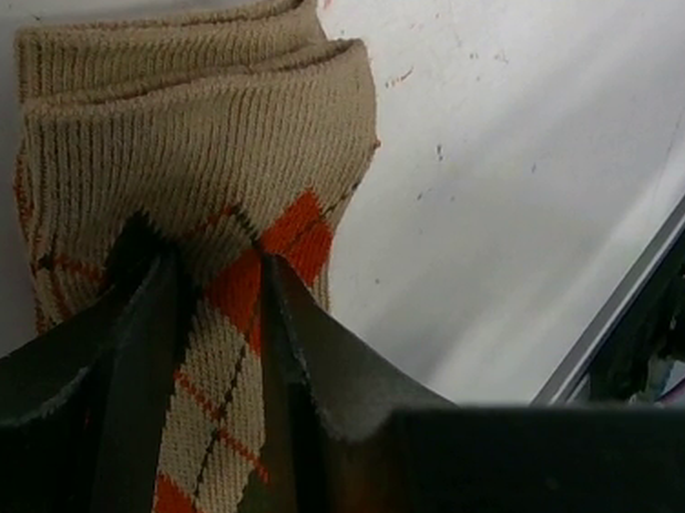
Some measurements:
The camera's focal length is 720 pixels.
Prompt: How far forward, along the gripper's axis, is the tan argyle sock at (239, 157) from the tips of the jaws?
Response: 11 mm along the approach axis.

